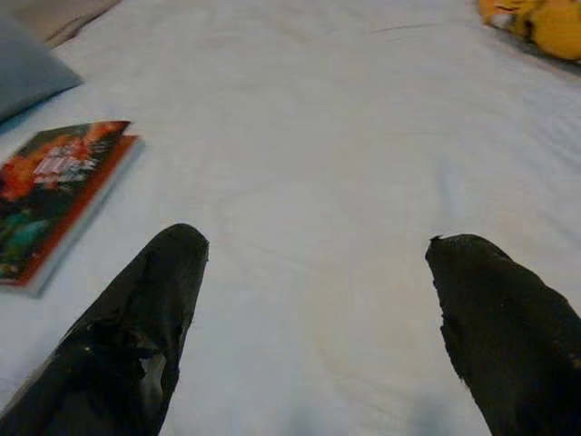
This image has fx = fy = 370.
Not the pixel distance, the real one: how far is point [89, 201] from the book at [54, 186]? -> Around 44 millimeters.
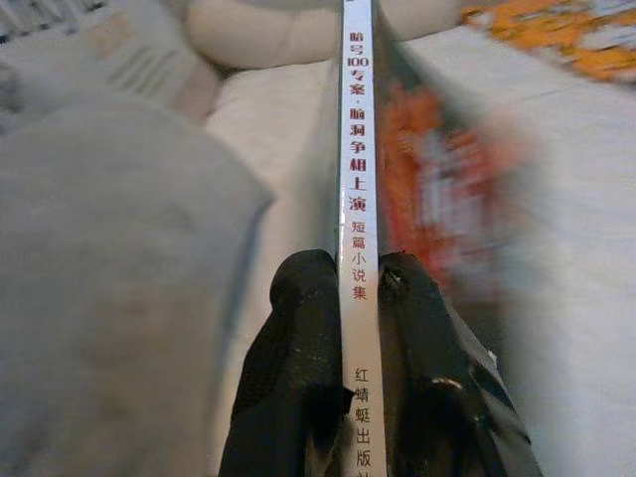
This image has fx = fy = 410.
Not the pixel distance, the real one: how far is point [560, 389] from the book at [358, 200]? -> Around 297 millimeters.
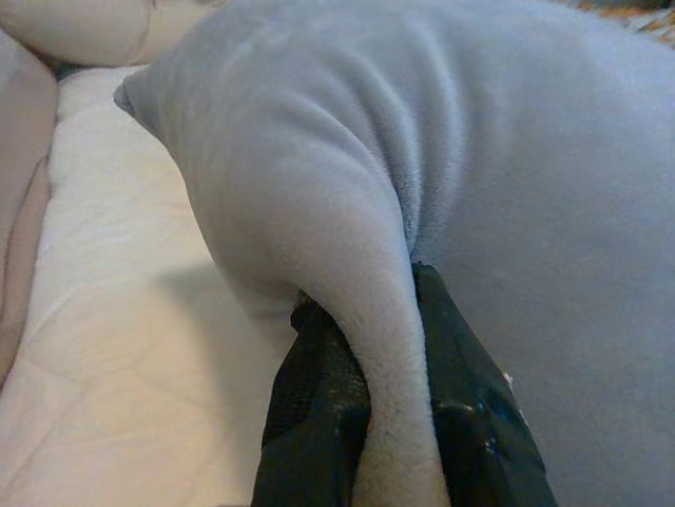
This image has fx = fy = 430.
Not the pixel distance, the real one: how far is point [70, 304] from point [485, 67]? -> Around 398 millimeters.
